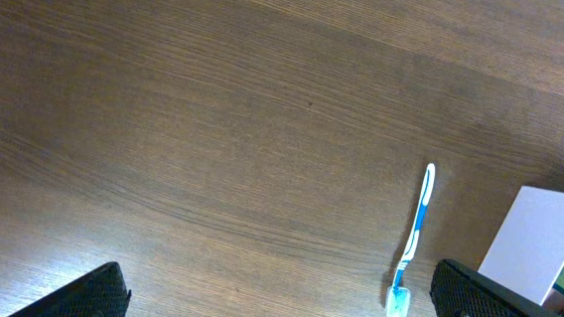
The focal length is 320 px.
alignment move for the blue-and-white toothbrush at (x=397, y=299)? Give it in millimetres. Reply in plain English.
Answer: Pointing the fingers straight at the blue-and-white toothbrush at (x=397, y=299) calls for a shift of 139 mm to the right and 246 mm down.
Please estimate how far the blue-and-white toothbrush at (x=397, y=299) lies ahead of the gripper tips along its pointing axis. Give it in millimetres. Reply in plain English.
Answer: Counting only the direction the gripper points, the blue-and-white toothbrush at (x=397, y=299) is ahead of the jaw tips by 207 mm.
